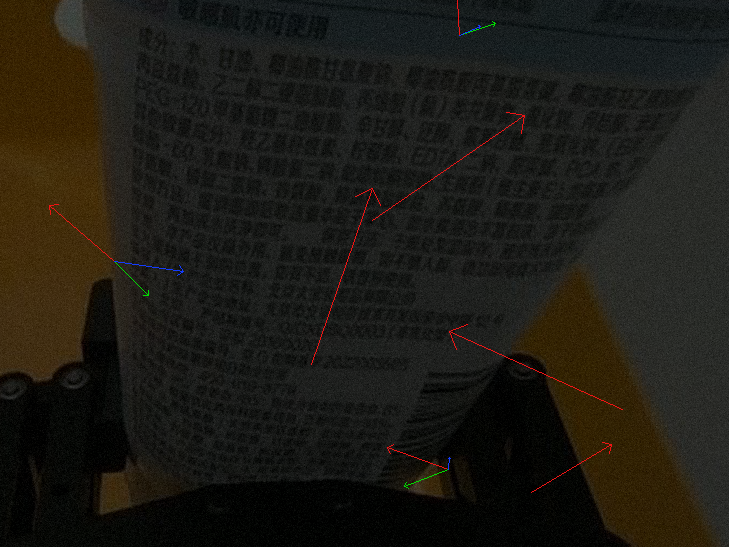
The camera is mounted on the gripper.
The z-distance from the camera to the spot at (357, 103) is 0.080 m.
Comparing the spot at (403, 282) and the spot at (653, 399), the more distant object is the spot at (653, 399).
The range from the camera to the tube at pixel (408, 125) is 0.082 m.
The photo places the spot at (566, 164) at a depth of 0.087 m.
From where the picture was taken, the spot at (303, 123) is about 0.081 m away.
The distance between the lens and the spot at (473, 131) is 0.083 m.
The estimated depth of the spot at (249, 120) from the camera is 0.080 m.
